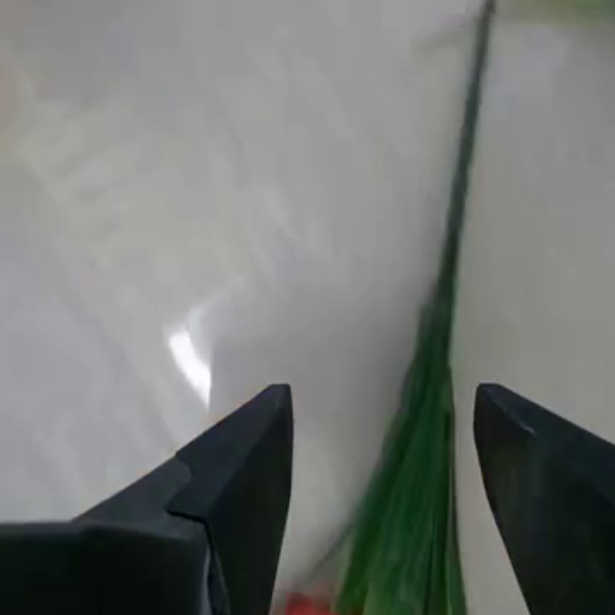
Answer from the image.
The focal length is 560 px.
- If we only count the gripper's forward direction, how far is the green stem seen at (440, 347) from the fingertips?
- It's 0.094 meters.
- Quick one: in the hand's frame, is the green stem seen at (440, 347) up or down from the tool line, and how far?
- It's 0.026 meters down in the gripper's frame.
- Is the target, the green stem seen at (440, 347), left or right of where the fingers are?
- Looks like right.
